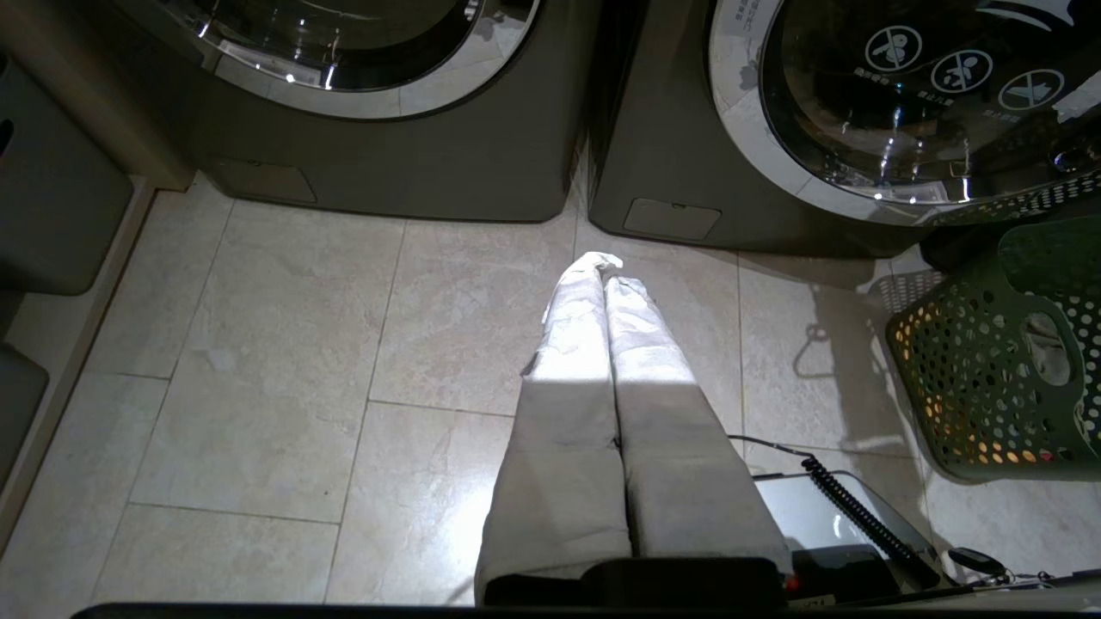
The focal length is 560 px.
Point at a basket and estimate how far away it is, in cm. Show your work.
Pixel: (988, 378)
Opposite edges: (993, 244), (993, 479)
Apparent span = 479 - 244 = 235 px
Real span ≈ 38.5 cm
Distance from the camera = focal length · real span / apparent span = 560 · 38.5 / 235 = 91.7 cm
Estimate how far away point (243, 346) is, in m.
1.030
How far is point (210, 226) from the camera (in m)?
1.121
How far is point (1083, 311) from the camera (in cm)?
96.6
